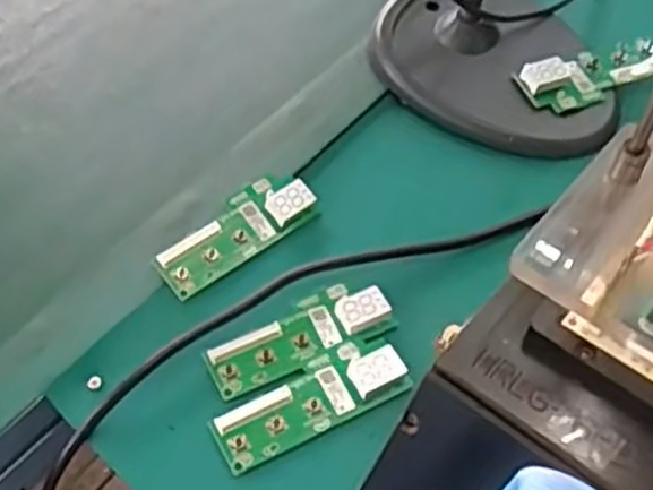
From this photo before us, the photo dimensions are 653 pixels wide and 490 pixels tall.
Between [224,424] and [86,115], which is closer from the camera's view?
[224,424]

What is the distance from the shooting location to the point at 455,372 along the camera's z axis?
35.2cm

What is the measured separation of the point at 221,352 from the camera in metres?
0.435

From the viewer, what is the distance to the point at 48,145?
1.732ft

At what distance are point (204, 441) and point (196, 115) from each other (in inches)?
8.88

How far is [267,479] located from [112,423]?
82 millimetres

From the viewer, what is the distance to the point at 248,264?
47.7cm

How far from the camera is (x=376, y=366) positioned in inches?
16.98

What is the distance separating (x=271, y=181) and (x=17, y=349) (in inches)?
6.78

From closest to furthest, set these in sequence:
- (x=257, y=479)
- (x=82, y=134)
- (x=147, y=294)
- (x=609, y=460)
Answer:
(x=609, y=460) < (x=257, y=479) < (x=147, y=294) < (x=82, y=134)

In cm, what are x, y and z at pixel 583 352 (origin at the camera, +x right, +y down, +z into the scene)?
(10.0, 4.2, 34.6)

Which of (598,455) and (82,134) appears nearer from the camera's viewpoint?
(598,455)

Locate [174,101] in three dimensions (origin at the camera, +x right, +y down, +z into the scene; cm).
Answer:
(-10.2, -9.6, 55.4)

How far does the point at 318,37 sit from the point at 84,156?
185 millimetres

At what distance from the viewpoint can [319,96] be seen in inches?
21.55

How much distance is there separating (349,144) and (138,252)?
15.0 centimetres

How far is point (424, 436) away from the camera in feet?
1.150

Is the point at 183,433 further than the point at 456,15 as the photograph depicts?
No

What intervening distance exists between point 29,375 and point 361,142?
0.244 metres

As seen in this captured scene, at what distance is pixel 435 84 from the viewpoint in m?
0.550

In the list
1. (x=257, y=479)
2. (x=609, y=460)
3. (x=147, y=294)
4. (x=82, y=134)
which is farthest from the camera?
(x=82, y=134)

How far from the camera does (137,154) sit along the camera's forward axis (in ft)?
1.720

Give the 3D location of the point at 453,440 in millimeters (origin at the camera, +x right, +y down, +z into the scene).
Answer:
(49, 78, 344)
